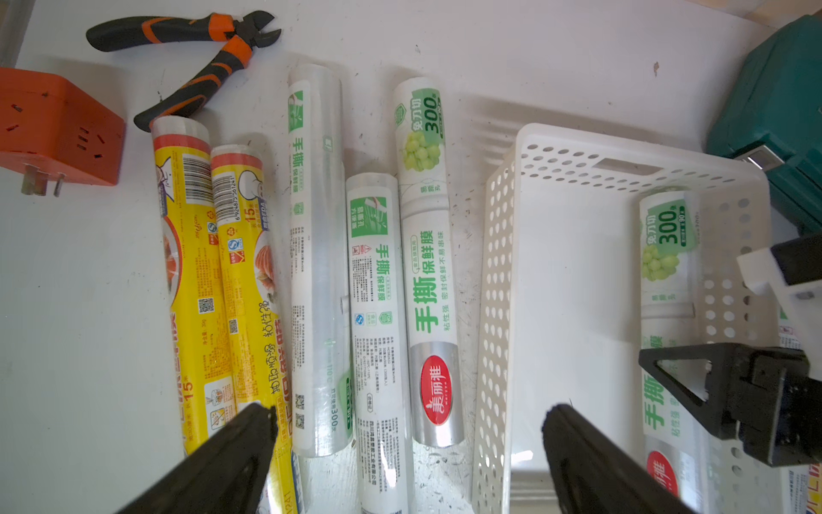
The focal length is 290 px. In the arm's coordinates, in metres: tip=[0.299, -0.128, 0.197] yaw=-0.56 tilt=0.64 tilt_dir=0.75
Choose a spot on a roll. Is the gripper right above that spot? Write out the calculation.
Roll: pixel (321, 341)
Going straight down, the gripper lands at: (378, 348)
Offset right in the image ~ -0.045 m
Offset up in the image ~ 0.006 m
Image right, in the arm's axes = (cos(yaw), sin(yaw)) = (cos(-0.56), sin(-0.56)) = (0.847, -0.531)
Image up, in the arm's axes = (-sin(yaw), cos(yaw)) = (0.531, 0.847)
Move = offset right * image right + offset up * image up = -0.045 * (0.847, -0.531) + 0.006 * (0.531, 0.847) = (-0.035, 0.029) m
Goal = tip + move = (0.299, -0.128) + (-0.035, 0.029) = (0.264, -0.099) m
Distance to move = sqrt((-0.035)**2 + 0.029**2) = 0.045 m
Lined up (within 0.02 m)? 0.045 >= 0.02, so no
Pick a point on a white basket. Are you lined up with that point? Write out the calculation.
White basket: pixel (566, 188)
Going straight down, the gripper lands at: (378, 348)
Offset right in the image ~ 0.213 m
Offset up in the image ~ 0.152 m
Image right, in the arm's axes = (cos(yaw), sin(yaw)) = (cos(-0.56), sin(-0.56)) = (0.847, -0.531)
Image up, in the arm's axes = (-sin(yaw), cos(yaw)) = (0.531, 0.847)
Move = offset right * image right + offset up * image up = 0.213 * (0.847, -0.531) + 0.152 * (0.531, 0.847) = (0.261, 0.016) m
Goal = tip + move = (0.299, -0.128) + (0.261, 0.016) = (0.560, -0.112) m
Distance to move = sqrt(0.261**2 + 0.016**2) = 0.261 m
Lined up (within 0.02 m)? 0.261 >= 0.02, so no
